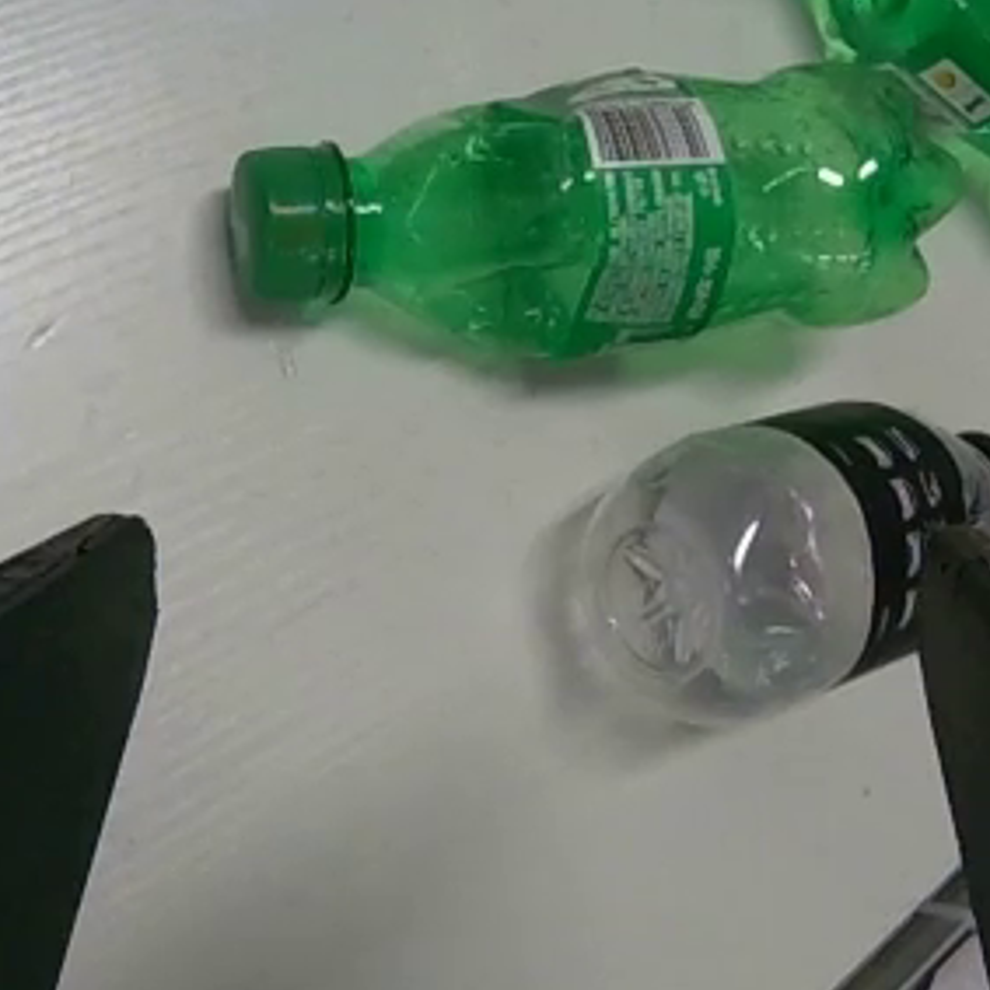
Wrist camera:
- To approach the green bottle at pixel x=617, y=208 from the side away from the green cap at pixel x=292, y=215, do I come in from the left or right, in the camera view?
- Right.
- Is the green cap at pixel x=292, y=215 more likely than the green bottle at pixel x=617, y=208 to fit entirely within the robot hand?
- Yes.
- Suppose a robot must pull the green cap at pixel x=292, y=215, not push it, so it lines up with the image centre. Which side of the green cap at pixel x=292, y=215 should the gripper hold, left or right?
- Right.
